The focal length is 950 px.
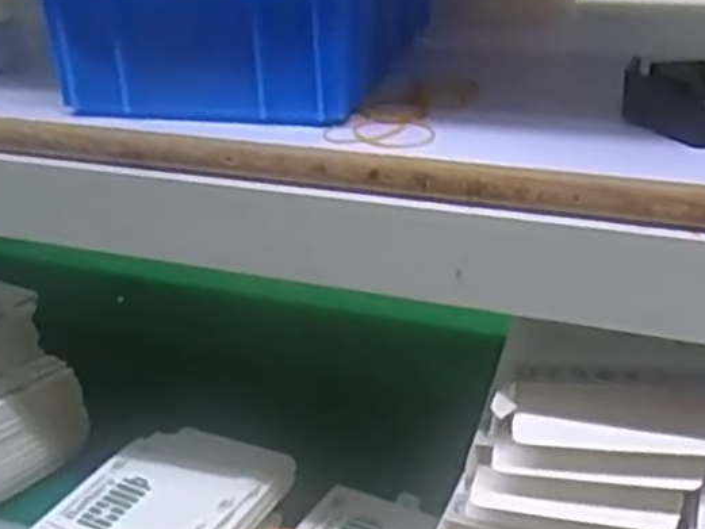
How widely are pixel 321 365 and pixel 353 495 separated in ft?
1.310

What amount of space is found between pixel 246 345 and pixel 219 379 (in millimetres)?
42

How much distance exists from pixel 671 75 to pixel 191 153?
0.181 m

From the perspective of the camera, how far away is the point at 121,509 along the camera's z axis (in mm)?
463

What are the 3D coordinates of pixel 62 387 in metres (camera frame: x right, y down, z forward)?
(-0.161, 0.069, 0.528)

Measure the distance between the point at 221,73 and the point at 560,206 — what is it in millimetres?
137

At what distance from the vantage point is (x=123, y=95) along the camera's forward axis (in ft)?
1.218

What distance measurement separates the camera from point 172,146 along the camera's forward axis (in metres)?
0.361

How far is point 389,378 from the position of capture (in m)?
0.879

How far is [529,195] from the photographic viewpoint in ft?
1.033

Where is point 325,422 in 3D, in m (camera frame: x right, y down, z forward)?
(-0.026, 0.149, 0.898)

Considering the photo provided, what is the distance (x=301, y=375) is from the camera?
912 millimetres

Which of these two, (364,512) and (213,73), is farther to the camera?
(364,512)

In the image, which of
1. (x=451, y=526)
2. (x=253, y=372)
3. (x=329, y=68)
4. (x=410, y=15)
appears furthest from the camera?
(x=253, y=372)

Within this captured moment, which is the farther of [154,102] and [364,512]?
[364,512]

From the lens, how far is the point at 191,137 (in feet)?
1.174

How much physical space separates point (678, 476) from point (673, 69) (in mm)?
148

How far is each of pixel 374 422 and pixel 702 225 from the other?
0.600 meters

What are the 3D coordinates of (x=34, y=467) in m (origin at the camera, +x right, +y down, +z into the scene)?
(-0.174, 0.111, 0.521)

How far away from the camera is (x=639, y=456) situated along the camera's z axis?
35.3cm

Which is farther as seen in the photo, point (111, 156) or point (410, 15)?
point (410, 15)

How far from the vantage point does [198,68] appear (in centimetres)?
36.1

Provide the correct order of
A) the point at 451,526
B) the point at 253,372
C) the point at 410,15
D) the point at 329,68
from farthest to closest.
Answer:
the point at 253,372
the point at 410,15
the point at 451,526
the point at 329,68
